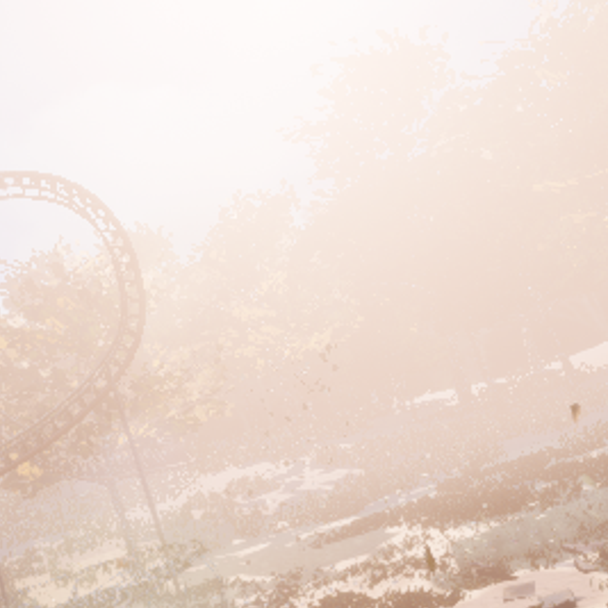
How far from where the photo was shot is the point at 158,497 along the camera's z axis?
66881 mm

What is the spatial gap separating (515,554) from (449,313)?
47.6 metres

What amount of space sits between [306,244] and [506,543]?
5503 cm

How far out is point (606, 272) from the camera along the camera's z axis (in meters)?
73.9

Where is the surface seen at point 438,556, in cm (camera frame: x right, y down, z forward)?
(472, 950, 2780)

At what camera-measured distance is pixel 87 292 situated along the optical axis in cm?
4274

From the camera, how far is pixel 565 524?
28.5 metres

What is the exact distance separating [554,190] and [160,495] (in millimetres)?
42328

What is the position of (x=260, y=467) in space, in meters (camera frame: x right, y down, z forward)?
(-4.58, 16.15, 70.06)

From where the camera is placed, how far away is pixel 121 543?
5141 centimetres

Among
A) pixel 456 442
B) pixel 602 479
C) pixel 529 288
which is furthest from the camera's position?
pixel 529 288

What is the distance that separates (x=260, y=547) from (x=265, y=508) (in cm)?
781

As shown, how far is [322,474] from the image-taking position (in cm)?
6185

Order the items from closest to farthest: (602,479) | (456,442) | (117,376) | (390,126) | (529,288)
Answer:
(602,479) < (117,376) < (456,442) < (529,288) < (390,126)

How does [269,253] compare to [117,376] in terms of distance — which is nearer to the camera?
[117,376]

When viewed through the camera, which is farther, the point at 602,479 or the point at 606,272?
the point at 606,272

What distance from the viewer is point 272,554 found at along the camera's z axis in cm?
3936

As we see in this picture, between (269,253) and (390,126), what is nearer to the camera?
(269,253)

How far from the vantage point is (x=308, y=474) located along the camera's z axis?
6284 centimetres

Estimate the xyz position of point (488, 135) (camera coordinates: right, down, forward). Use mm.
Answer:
(16068, -15134, 74764)

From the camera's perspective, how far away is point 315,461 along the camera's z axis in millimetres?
67512

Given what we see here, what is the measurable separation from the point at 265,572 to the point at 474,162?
51440 mm

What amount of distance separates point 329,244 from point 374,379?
1538cm
